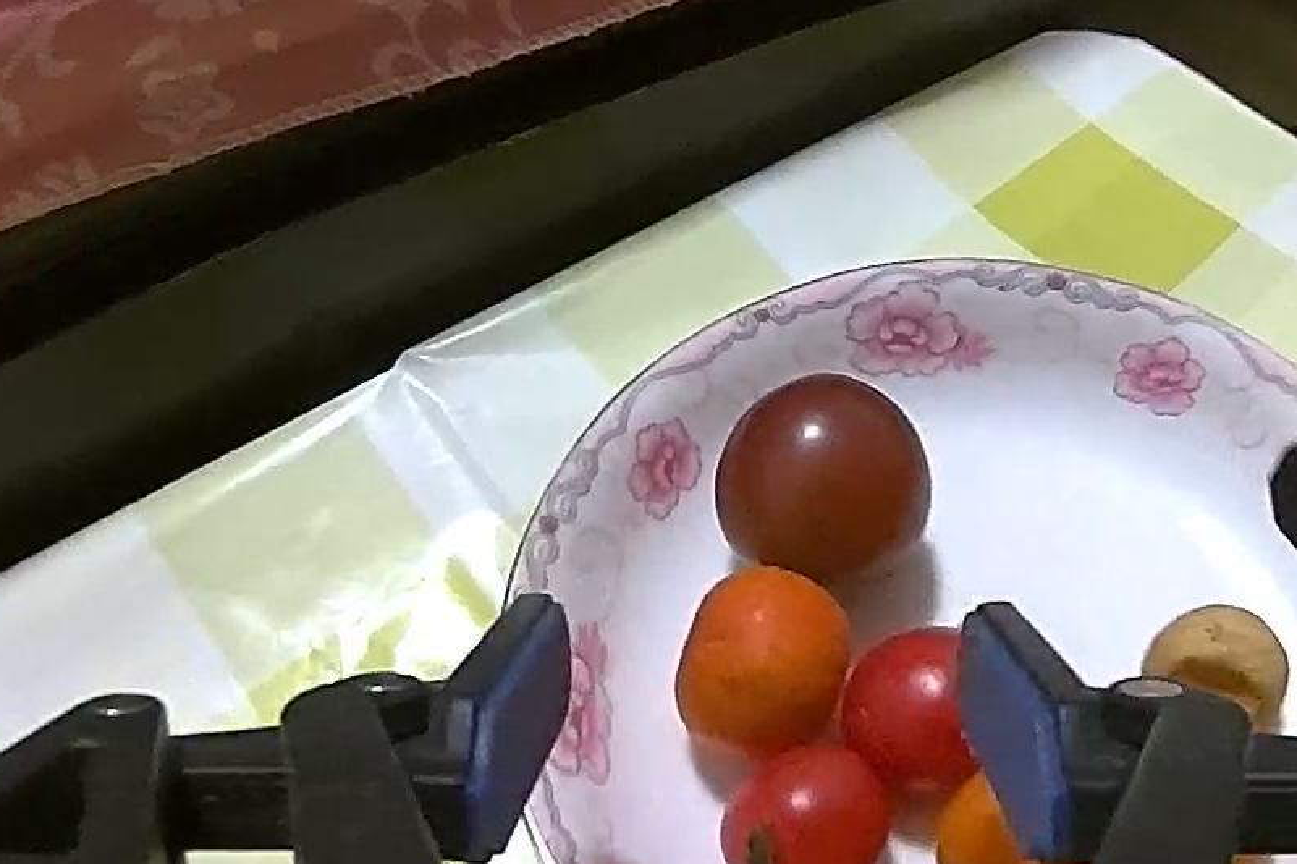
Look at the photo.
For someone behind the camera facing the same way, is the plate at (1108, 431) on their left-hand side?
no
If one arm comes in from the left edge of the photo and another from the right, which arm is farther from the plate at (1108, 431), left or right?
left
